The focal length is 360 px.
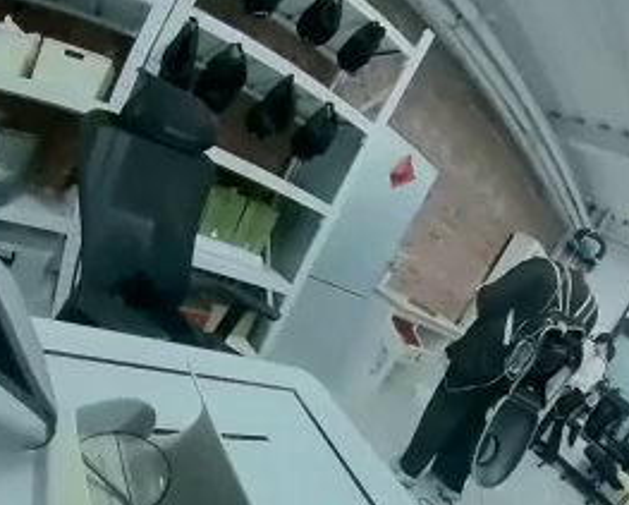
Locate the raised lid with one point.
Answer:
[190, 477]

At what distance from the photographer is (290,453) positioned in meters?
0.234

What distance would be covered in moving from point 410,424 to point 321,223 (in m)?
1.647

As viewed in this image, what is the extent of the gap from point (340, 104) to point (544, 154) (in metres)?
2.499

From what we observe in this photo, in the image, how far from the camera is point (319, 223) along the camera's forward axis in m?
1.855

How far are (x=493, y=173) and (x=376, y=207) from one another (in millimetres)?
2013

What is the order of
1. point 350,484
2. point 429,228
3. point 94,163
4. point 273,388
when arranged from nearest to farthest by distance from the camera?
point 350,484 → point 273,388 → point 94,163 → point 429,228

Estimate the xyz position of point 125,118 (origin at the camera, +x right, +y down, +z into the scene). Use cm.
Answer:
(-47.7, -37.4, 92.9)

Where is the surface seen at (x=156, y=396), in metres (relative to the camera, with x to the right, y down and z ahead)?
(-0.115, 0.097, 0.233)

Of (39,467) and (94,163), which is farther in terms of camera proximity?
(94,163)

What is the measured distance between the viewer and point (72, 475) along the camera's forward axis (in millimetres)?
128

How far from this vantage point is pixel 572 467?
3034 millimetres

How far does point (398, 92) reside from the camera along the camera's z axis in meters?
1.762

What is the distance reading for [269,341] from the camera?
6.055ft

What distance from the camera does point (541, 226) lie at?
410.6 centimetres

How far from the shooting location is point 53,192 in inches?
61.21

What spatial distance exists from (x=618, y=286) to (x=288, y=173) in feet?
13.610
